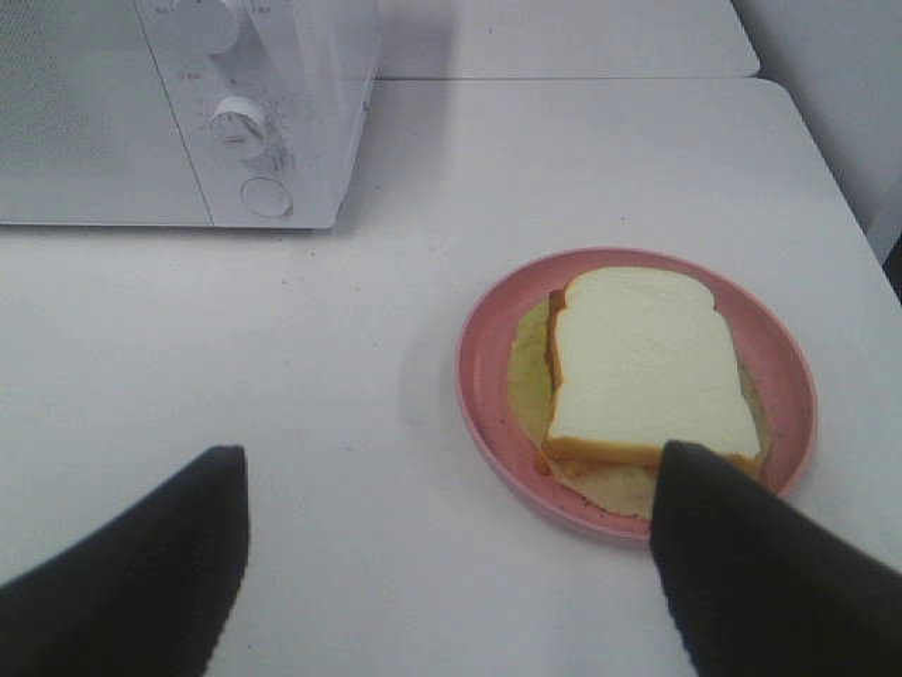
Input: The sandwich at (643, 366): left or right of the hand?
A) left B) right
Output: B) right
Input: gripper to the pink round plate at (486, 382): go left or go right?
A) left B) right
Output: B) right
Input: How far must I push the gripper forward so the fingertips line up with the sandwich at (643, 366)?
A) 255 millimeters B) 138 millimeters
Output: A) 255 millimeters
